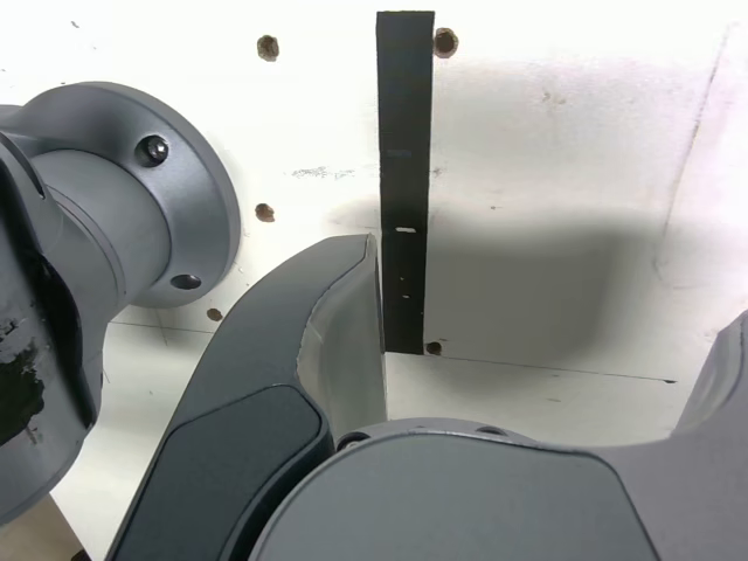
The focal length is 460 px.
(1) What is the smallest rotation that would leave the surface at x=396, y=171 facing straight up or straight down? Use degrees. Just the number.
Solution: 0
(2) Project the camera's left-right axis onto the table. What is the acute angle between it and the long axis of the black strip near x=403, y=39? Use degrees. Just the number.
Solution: 88
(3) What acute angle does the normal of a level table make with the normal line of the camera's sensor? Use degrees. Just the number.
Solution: 33
